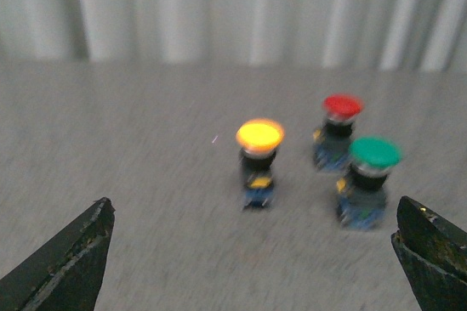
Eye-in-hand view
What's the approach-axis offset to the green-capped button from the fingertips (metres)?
0.144 metres
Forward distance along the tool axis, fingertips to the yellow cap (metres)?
0.174 metres
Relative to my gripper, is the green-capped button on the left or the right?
right
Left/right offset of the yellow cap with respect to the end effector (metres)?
0.026 metres to the right
